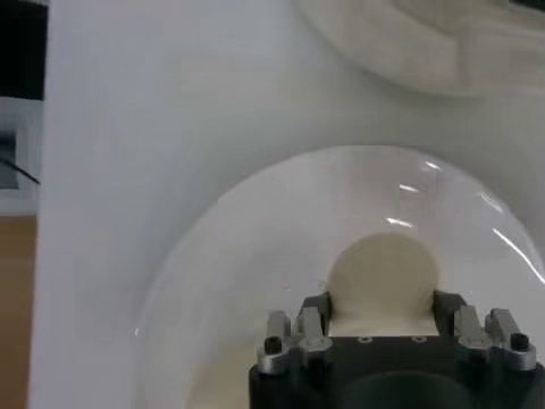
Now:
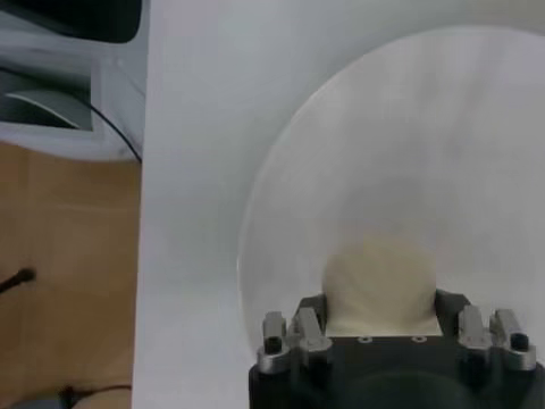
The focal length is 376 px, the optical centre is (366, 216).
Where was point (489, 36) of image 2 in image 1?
[366, 152]
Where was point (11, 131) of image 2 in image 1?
out of view
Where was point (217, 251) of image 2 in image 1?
[115, 359]
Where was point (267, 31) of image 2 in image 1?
[161, 149]
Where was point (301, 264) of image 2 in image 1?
[198, 367]
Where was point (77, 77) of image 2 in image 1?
[0, 135]
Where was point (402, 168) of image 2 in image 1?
[293, 270]
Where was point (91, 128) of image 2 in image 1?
[15, 187]
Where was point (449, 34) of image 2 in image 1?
[328, 152]
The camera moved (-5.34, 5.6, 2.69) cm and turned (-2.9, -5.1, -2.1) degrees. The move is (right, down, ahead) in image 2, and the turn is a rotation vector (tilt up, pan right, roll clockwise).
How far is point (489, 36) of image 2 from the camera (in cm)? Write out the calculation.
Match in image 1: (366, 152)
Lens distortion: small
Corrected for the turn = (366, 152) rotated by (2.9, 5.1, 2.1) degrees = (402, 133)
Parallax in y = 133 - 36 = 97 px
Pixels from centre = 133 - 216 = -83 px
Depth = (focal length * move down - pixels from centre * move ahead) / parallax = (376 * 5.6 - (-83) * 2.69) / 97 = (2105.6 - (-223.27)) / 97 = 2328.87 / 97 = 24.0 cm
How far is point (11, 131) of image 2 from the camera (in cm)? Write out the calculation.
Match in image 1: out of view, so can't triangulate
Depth ~ 71.4 cm
